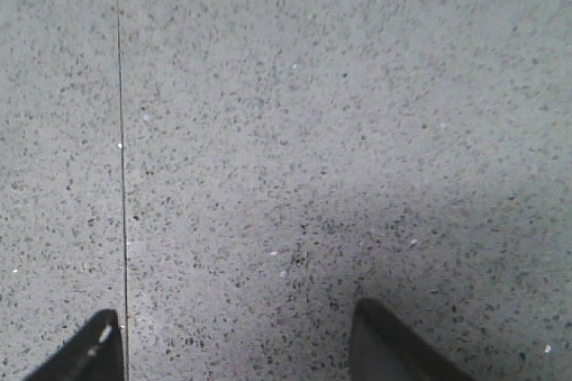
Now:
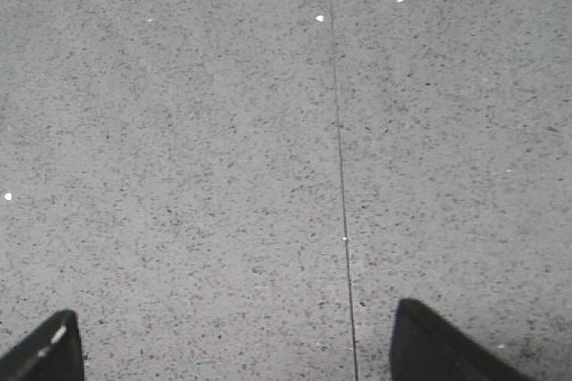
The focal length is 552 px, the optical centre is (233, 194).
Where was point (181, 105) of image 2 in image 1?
out of view
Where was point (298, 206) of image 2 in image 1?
[69, 107]
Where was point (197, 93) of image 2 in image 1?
out of view
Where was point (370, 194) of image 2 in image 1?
[151, 93]
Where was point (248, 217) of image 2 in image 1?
[10, 122]
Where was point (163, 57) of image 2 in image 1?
out of view
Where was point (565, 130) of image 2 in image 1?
[353, 21]
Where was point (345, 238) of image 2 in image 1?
[121, 144]
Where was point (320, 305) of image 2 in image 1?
[91, 221]
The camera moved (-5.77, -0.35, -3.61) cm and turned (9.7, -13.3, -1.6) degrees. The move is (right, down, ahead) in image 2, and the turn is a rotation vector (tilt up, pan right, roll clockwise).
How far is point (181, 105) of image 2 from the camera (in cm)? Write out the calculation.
Match in image 1: out of view, so can't triangulate
Estimated depth ≈ 42.6 cm
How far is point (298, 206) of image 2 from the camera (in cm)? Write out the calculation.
Match in image 1: (69, 107)
Lens distortion: small
Without the rotation = (69, 107) rotated by (-9.7, 13.3, 1.6) degrees = (204, 201)
Shift in x = 204 - 298 = -94 px
Pixels from centre = 204 - 233 = -29 px
Depth = (focal length * move right - pixels from centre * move ahead) / shift = (552 * (-5.77) - (-29) * (-3.61)) / (-94) = (-3185.04 - 104.69) / (-94) = -3289.73 / (-94) = 35.0 cm
